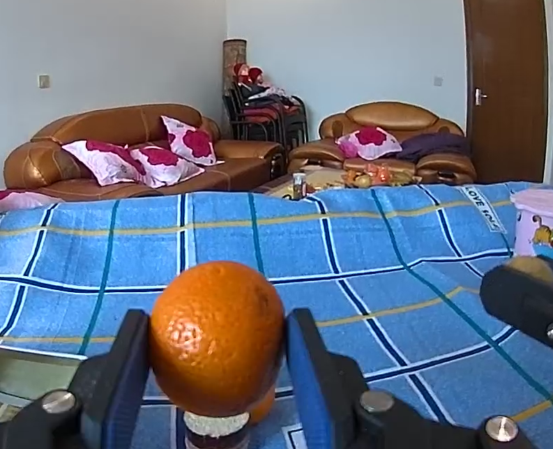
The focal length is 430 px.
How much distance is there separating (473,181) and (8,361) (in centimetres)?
334.2

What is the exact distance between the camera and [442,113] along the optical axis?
3.950 metres

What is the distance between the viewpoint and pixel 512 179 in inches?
153.07

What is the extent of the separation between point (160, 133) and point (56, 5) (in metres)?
1.253

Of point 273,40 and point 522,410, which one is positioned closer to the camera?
point 522,410

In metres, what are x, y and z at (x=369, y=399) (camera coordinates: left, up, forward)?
(-0.020, -0.036, 0.082)

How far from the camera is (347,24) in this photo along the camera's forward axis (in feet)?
13.186

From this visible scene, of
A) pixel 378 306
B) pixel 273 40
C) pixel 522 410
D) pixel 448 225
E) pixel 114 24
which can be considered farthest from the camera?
pixel 273 40

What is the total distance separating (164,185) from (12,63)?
1270 mm

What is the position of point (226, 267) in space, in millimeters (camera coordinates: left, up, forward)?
(14, -12, 120)

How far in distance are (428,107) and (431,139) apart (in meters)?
0.733

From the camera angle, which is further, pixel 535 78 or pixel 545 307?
pixel 535 78

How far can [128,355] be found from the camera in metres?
0.092

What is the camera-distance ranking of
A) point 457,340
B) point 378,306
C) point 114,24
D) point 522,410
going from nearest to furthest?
1. point 522,410
2. point 457,340
3. point 378,306
4. point 114,24

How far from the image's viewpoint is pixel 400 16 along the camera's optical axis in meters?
3.838

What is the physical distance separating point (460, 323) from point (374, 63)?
4.169 metres

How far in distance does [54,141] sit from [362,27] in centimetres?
318.8

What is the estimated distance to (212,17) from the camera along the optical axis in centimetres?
415.2

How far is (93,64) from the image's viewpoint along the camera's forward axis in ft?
9.095

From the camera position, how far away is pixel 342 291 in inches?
15.79

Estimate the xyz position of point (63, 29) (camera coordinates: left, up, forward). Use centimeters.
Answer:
(144.7, 136.4, 247.0)

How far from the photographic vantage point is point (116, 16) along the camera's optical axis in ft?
9.565

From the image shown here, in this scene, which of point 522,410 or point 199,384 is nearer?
point 199,384
